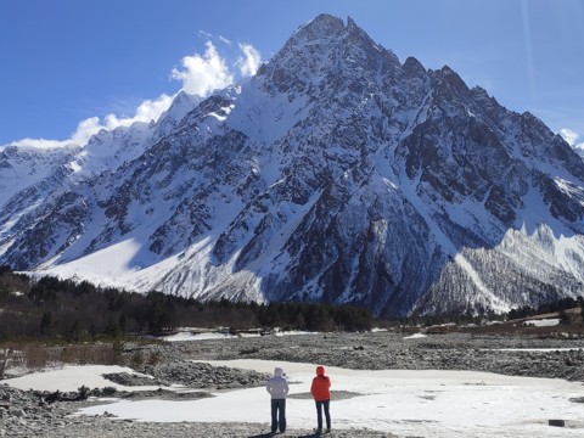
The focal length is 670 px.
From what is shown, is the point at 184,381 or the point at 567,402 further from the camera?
the point at 184,381

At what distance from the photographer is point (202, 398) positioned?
1347 inches

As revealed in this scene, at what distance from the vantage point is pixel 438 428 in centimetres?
2412

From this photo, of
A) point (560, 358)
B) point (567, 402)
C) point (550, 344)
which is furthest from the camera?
point (550, 344)

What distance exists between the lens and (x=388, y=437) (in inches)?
884

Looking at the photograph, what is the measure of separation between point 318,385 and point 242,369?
27.4 m

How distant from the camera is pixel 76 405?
31.9m

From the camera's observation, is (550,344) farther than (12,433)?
Yes

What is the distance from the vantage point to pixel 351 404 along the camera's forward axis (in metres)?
31.0

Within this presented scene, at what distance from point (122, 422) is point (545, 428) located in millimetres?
15986

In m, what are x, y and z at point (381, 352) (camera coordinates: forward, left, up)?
(68.59, -9.22, -13.75)

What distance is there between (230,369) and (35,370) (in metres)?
12.5

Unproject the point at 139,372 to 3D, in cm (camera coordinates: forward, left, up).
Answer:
(4368, 965, -981)

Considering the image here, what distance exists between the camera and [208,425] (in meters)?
25.9

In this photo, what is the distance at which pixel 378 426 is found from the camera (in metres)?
25.1

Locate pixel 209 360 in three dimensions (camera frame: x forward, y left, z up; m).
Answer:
(64.81, 7.74, -13.52)

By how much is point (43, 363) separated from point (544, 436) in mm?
36362

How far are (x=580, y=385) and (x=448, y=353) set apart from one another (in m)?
28.3

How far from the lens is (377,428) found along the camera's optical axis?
24.6m

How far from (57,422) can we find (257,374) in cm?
2012

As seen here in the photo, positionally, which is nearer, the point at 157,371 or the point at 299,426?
the point at 299,426

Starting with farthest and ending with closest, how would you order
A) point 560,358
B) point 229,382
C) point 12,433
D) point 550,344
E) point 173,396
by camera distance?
point 550,344 → point 560,358 → point 229,382 → point 173,396 → point 12,433

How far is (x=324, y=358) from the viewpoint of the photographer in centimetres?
6121
